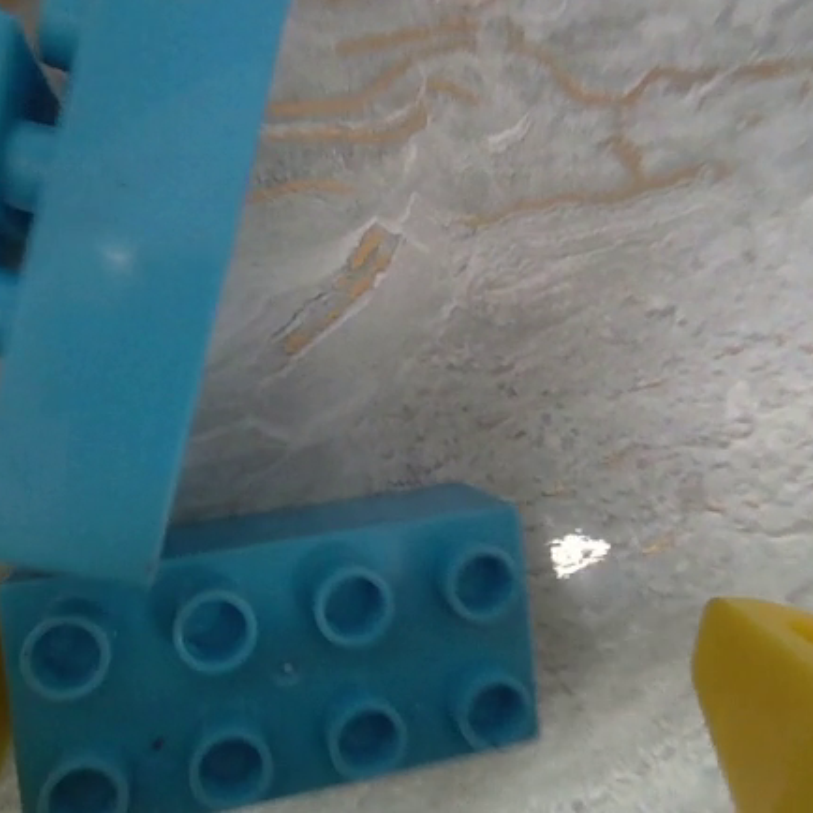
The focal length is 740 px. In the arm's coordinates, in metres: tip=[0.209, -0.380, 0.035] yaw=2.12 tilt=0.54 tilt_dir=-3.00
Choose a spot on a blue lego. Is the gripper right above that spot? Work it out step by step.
Blue lego: pixel (325, 645)
Spot straight below the gripper: (358, 641)
Gap right in the picture ≈ -0.005 m
Gap up in the picture ≈ 0.001 m
Picture right, in the arm's axes = (cos(yaw), sin(yaw)) = (cos(2.12), sin(2.12)) = (-0.522, 0.853)
Picture up, in the arm's axes = (-sin(yaw), cos(yaw)) = (-0.853, -0.522)
Move = gap right * picture right + gap up * picture up = -0.005 * (-0.522, 0.853) + 0.001 * (-0.853, -0.522) = (0.002, -0.005) m
Goal = tip + move = (0.209, -0.380) + (0.002, -0.005) = (0.211, -0.385) m
Length of the move = sqrt(0.002^2 + (-0.005)^2) = 0.005 m
Lined up (within 0.02 m)? 0.005 < 0.02, so yes
